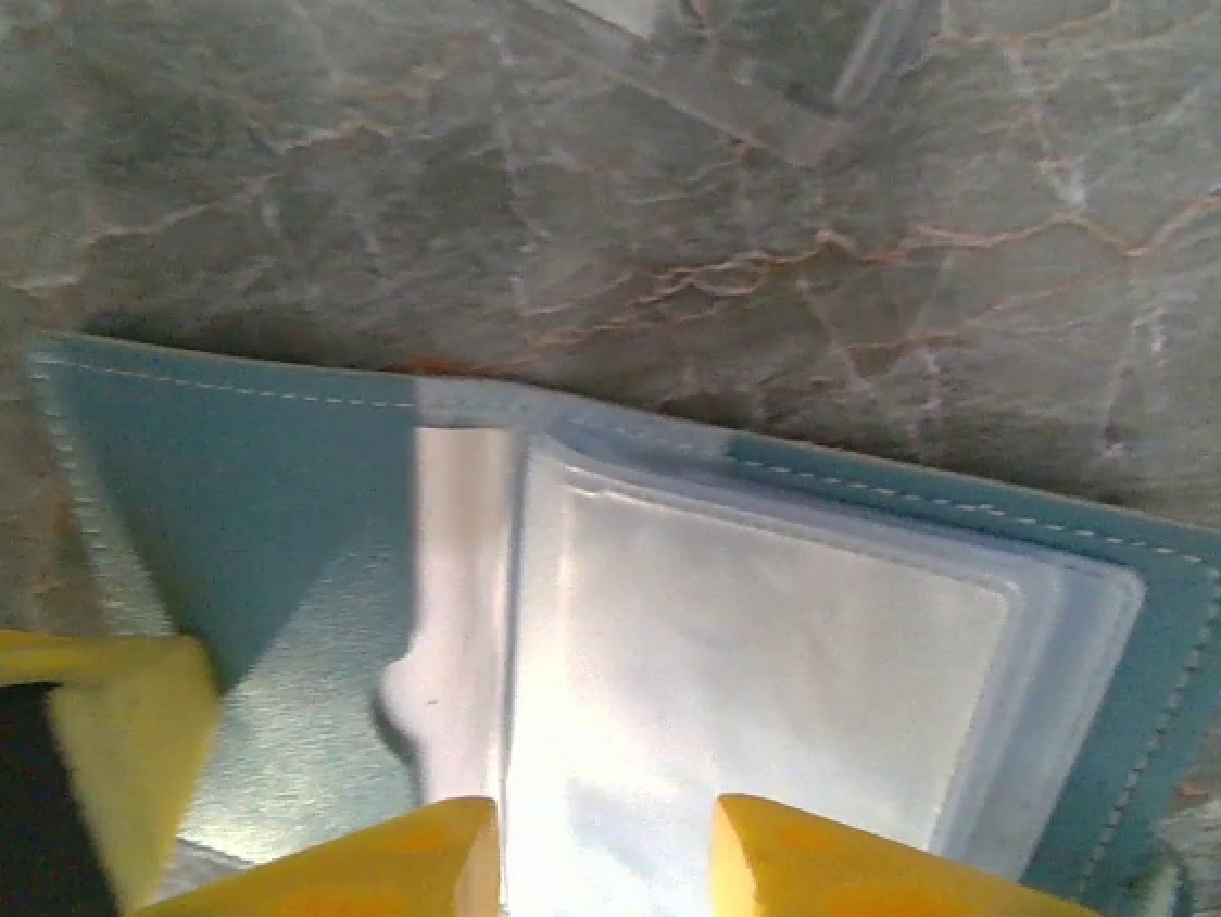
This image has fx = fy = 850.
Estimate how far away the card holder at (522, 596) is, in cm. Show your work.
Actual size ≈ 16.9 cm
Opposite edges: (109, 609), (1152, 822)
Apparent size = √((1152 − 109)² + (822 − 609)²) = 1065 px
Depth = focal length × actual size / apparent size = 850 × 16.9 / 1065 = 13.5 cm
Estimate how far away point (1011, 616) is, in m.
0.109
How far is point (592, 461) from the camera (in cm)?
11.4
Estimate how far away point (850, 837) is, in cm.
7.8
